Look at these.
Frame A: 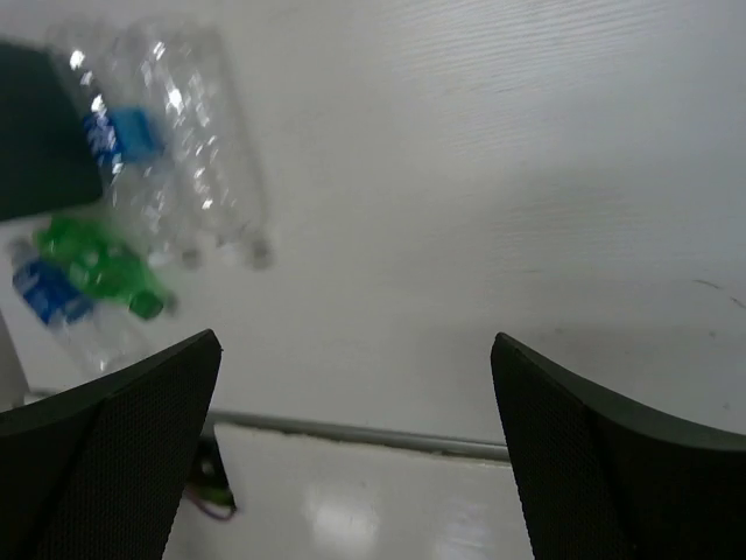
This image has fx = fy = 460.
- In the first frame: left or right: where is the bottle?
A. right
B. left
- B
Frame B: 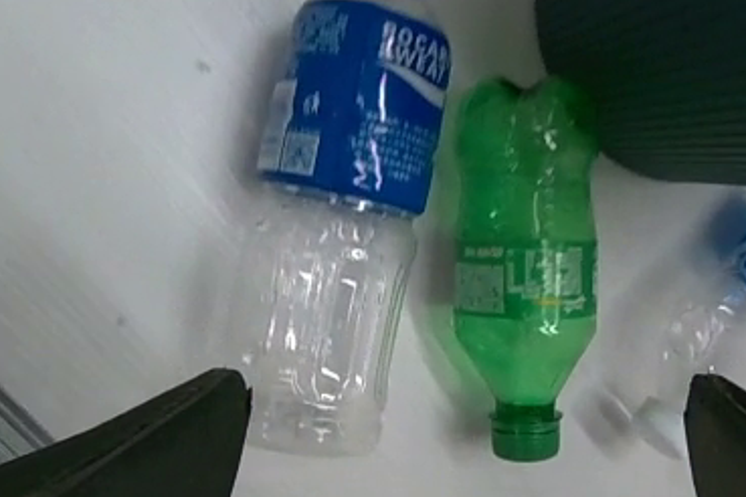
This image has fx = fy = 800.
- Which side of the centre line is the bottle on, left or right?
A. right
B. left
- A
